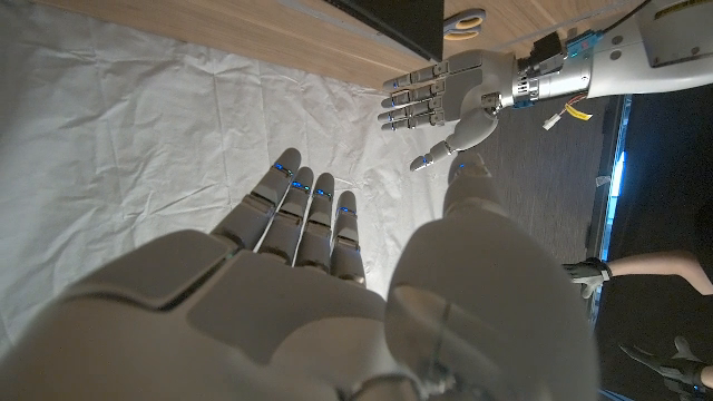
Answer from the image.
Prompt: Need depth of the white backdrop cloth seen at (133, 133) from the camera.
Response: About 20.2 inches.

Prompt: I'm trying to tell which is farther from the camera, the spot at (372, 33) or the spot at (308, 68).
Response: The spot at (308, 68).

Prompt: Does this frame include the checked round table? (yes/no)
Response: No.

Prompt: In this picture, how far from the camera is the spot at (60, 263)?
Response: About 19.1 inches.

